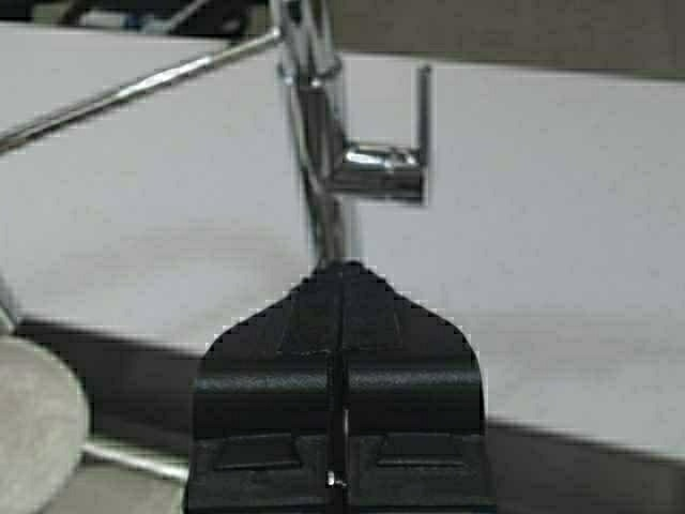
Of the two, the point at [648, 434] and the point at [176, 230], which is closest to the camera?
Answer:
point at [648, 434]
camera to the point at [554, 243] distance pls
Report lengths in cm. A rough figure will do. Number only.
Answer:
66
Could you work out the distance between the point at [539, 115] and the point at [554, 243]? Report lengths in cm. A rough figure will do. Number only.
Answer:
21
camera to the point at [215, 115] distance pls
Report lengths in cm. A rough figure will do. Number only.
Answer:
83
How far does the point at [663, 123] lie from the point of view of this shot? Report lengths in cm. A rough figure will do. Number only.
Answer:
78
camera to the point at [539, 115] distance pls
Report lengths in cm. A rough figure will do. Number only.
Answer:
80
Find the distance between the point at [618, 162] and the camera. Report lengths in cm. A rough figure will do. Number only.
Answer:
74
